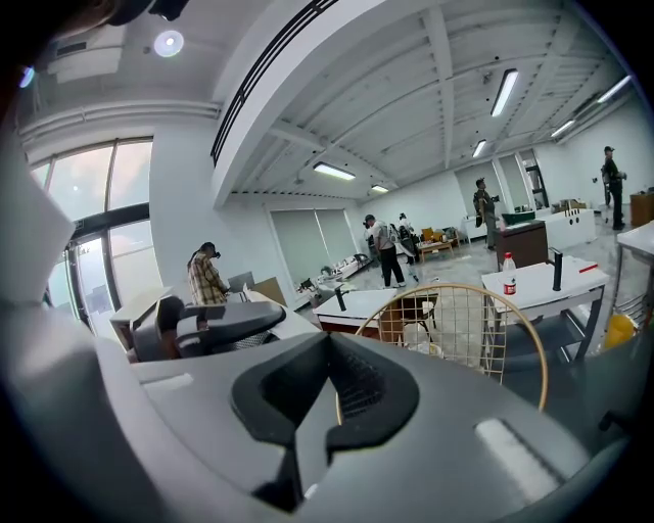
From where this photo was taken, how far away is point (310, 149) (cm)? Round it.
about 225 cm

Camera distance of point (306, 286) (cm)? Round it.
about 385 cm

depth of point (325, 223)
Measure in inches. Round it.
about 192 in

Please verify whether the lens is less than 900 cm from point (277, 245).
yes

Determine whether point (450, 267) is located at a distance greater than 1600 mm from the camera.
yes

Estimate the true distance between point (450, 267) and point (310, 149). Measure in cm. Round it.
about 368 cm

